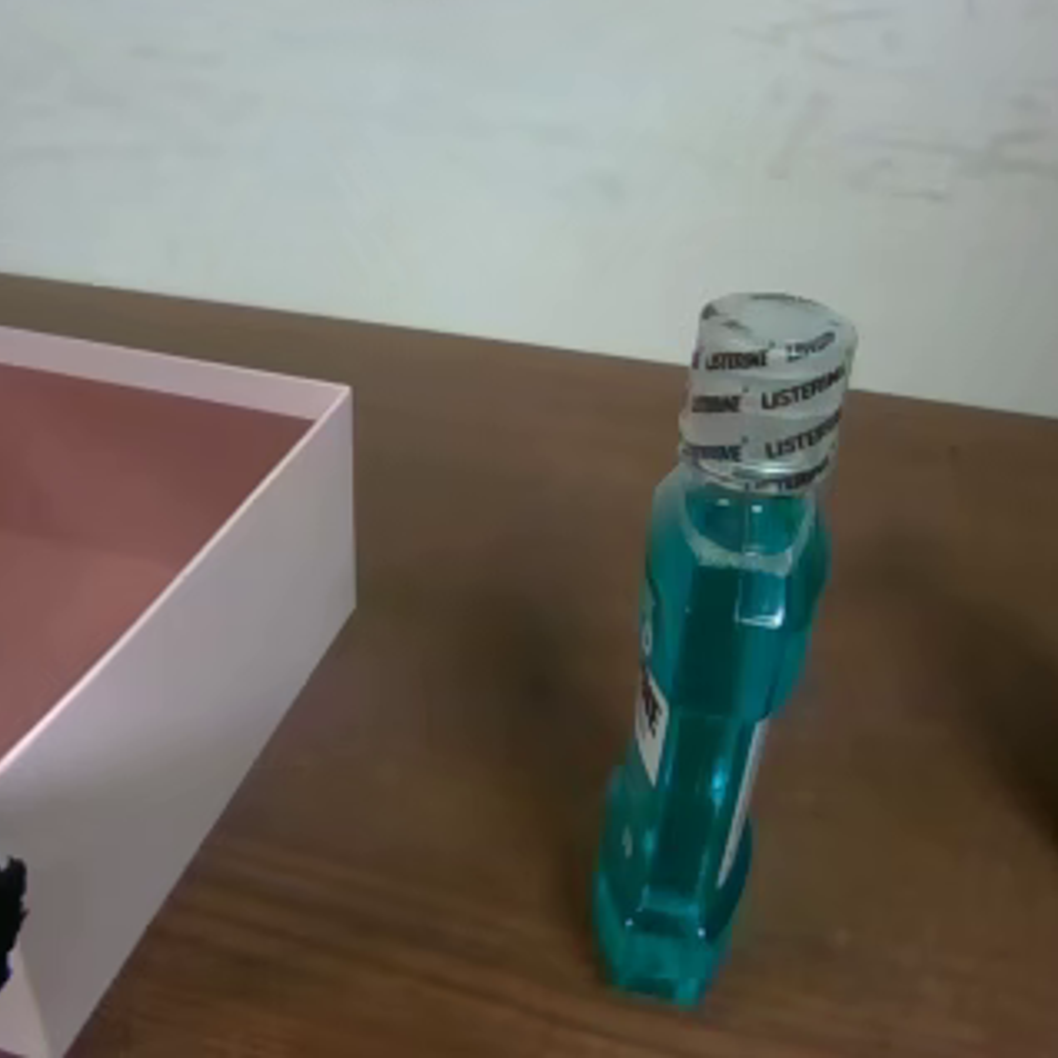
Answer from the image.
the mouthwash bottle located at column 736, row 557 grasp width: 3.4 cm
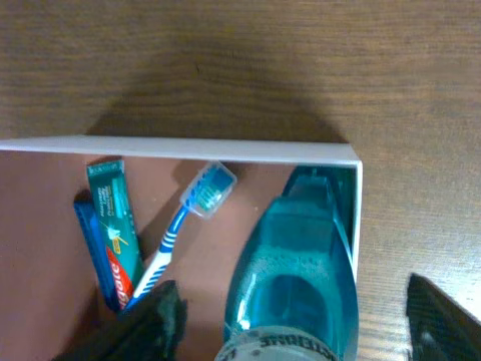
the toothpaste tube located at column 105, row 173 grasp width: 2.2 cm
